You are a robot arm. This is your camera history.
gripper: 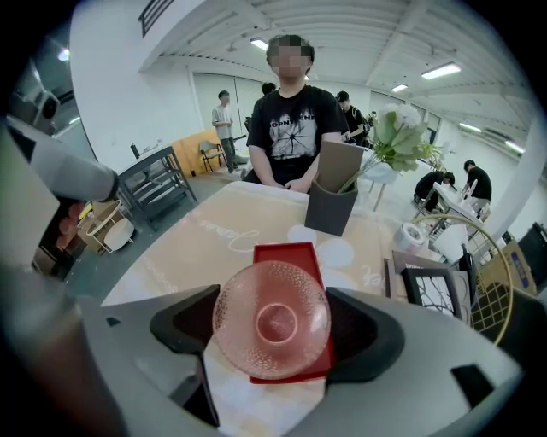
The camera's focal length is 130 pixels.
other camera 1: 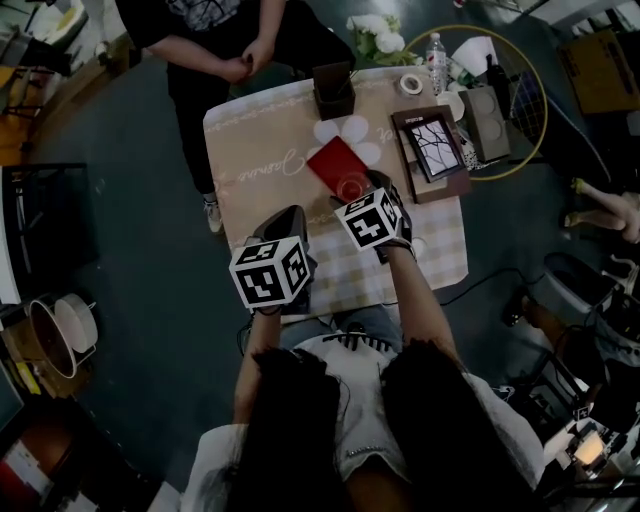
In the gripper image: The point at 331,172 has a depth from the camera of 9 inches.
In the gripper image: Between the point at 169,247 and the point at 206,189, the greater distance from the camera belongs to the point at 206,189.
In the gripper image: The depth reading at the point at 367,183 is 77 inches.
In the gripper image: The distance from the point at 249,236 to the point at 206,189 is 82 inches.
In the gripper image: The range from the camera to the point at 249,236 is 10 inches.
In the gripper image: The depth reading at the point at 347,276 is 7 inches.
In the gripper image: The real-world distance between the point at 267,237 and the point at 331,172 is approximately 7 inches.
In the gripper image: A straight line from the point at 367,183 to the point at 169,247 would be 106 inches long.
